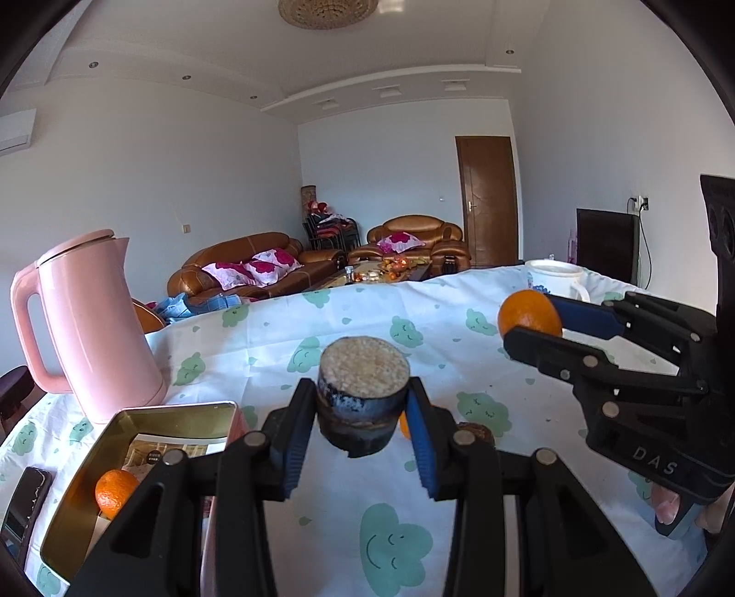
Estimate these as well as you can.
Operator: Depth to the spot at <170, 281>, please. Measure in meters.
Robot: The depth of the spot at <170, 281> is 2.2 meters.
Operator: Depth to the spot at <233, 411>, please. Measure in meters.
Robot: The depth of the spot at <233, 411> is 0.2 meters.
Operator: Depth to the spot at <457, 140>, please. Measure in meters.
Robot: The depth of the spot at <457, 140> is 3.5 meters.
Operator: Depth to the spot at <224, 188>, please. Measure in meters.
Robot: The depth of the spot at <224, 188> is 2.8 meters.
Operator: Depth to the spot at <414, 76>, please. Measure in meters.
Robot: The depth of the spot at <414, 76> is 2.6 meters.
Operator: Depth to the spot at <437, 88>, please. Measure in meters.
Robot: The depth of the spot at <437, 88> is 2.9 meters.
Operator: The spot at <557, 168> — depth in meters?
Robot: The camera is separated from the spot at <557, 168> by 2.2 meters.
